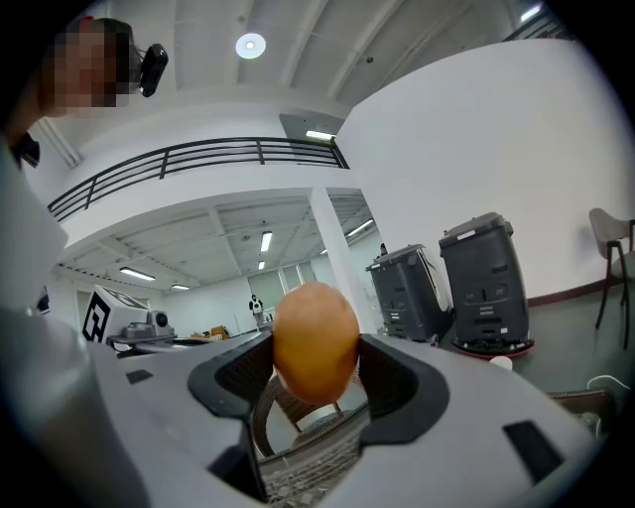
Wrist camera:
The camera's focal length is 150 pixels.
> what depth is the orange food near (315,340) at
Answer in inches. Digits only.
3.7
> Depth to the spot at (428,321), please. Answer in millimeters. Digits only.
1142
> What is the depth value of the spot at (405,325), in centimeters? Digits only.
127.7
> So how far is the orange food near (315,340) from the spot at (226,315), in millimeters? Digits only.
6342
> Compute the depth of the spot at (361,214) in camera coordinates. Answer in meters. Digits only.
4.027
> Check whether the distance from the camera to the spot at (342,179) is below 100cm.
No
